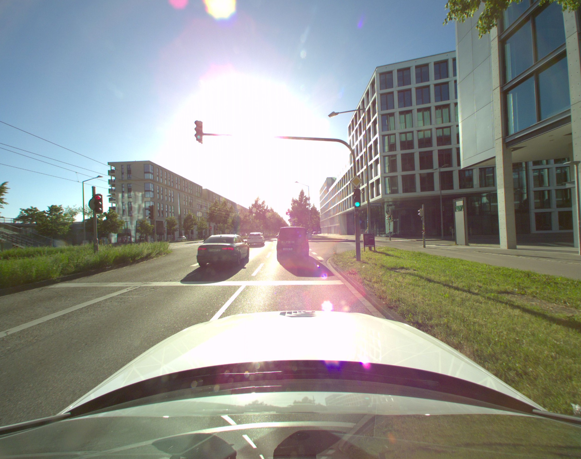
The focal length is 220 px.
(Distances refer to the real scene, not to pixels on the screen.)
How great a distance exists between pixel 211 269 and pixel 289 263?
3.49 meters

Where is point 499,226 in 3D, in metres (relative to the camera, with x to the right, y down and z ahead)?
(14.28, -0.08, 15.14)

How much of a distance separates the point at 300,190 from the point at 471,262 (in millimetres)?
46865

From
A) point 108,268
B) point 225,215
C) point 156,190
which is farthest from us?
point 156,190

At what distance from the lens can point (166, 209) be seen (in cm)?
7668

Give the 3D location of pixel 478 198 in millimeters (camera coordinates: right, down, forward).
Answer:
(30780, -4901, 36490)

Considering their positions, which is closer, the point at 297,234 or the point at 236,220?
the point at 297,234

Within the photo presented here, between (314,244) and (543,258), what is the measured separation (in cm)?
1560

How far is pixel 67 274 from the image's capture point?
7470 mm

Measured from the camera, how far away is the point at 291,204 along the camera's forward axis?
5571 cm

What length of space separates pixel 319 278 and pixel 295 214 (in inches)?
1784

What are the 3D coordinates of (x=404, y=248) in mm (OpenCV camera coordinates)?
(8723, 1575, 17205)

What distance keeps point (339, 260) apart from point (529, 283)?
6.01m

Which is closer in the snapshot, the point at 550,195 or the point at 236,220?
the point at 550,195

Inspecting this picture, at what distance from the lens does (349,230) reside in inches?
2735

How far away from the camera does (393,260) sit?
29.0 ft

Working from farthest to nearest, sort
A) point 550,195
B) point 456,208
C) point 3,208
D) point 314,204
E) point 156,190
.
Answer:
point 156,190 > point 314,204 > point 550,195 > point 3,208 > point 456,208

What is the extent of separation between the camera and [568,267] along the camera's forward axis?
8.02 metres

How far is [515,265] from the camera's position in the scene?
28.7 ft

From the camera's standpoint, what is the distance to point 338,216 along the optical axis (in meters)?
72.6

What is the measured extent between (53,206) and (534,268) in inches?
1816

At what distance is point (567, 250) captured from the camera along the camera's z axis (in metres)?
12.5

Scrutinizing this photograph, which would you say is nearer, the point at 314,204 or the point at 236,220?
the point at 314,204
